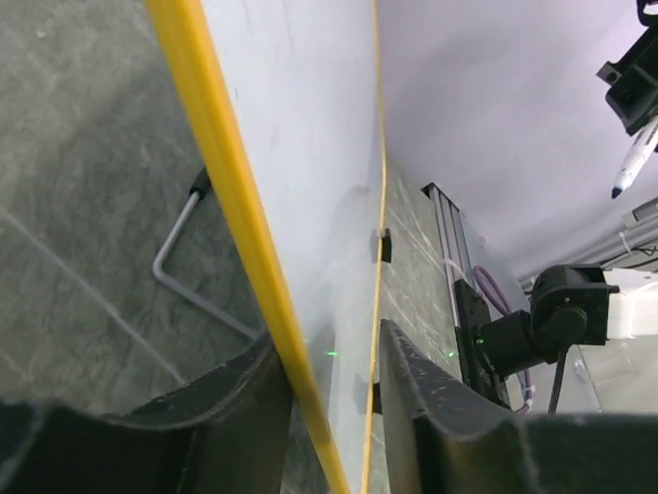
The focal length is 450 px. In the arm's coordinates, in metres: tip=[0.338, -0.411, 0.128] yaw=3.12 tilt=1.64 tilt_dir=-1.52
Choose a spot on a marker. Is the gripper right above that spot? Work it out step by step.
Marker: pixel (646, 142)
Going straight down, the gripper lands at: (173, 431)
Gap right in the picture ≈ 0.098 m
Gap up in the picture ≈ 0.112 m
Picture right, in the arm's axes = (cos(yaw), sin(yaw)) = (cos(3.12), sin(3.12)) = (-1.000, 0.022)
Picture up, in the arm's axes = (-sin(yaw), cos(yaw)) = (-0.022, -1.000)
Move = gap right * picture right + gap up * picture up = 0.098 * (-1.000, 0.022) + 0.112 * (-0.022, -1.000) = (-0.100, -0.110) m
Target = tip + move = (0.338, -0.411) + (-0.100, -0.110) = (0.238, -0.521) m
Distance to move = sqrt((-0.100)^2 + (-0.110)^2) = 0.149 m
Lined up (within 0.02 m)? 0.149 >= 0.02, so no
